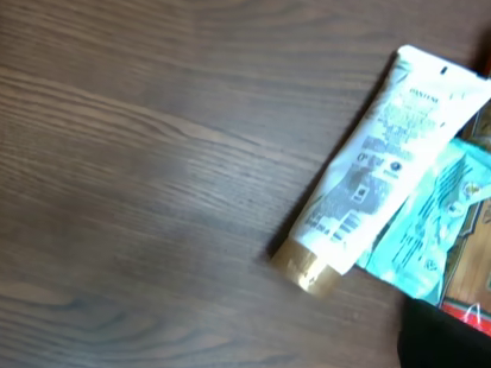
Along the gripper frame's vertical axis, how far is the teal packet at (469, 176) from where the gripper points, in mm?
down 45mm
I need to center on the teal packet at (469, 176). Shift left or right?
right
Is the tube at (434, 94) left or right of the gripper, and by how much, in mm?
right 186mm
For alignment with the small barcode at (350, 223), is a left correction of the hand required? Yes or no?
no
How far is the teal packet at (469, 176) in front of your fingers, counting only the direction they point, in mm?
185mm
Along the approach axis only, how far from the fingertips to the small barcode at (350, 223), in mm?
162mm
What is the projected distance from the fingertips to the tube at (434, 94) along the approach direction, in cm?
22.1cm
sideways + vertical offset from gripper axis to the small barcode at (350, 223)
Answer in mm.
right 114mm; down 72mm
